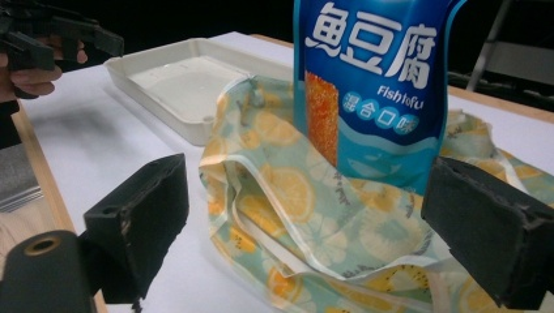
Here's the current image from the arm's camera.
Operator: How far away does point (465, 155) sit from the point where this was shot?
Options: 2.8cm | 5.8cm | 24.2cm | 11.8cm
Robot: 24.2cm
Operator: Can you tell how far the white tray near (190, 81) is from the camera?
Options: 51.3cm | 101.5cm
Robot: 51.3cm
Operator: What's the straight distance from point (465, 155) over to the lemon-print cloth bag near (314, 215)?
Options: 8.7cm | 5.2cm | 14.6cm | 3.1cm
Robot: 14.6cm
Operator: camera-to-point (430, 129) minus camera-to-point (477, 239)?
Options: 12.7cm | 19.8cm | 8.1cm | 30.8cm
Robot: 12.7cm
Operator: Depth to the lemon-print cloth bag near (314, 215), please.
Options: 9.6cm | 20.6cm | 4.5cm | 44.2cm
Robot: 20.6cm
Operator: the depth at point (484, 260)?
Options: 4.8cm | 7.0cm | 10.0cm | 3.4cm
Robot: 7.0cm
